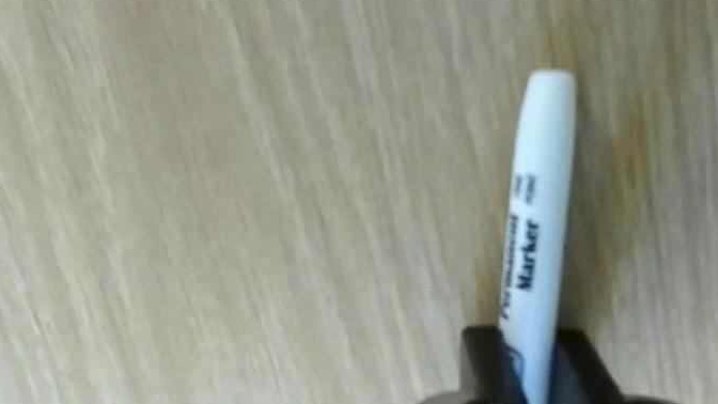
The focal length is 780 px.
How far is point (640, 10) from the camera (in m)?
0.147
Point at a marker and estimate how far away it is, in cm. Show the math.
Pixel: (537, 245)
Endpoints: (506, 252), (563, 257)
Span in the image = sqrt((563 - 506)^2 + (257 - 252)^2) = 57 px
Actual span ≈ 1.1 cm
Distance = focal length * actual span / span in the image = 780 * 1.1 / 57 = 15.1 cm
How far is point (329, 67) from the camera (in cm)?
15.9
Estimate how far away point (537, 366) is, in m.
0.161
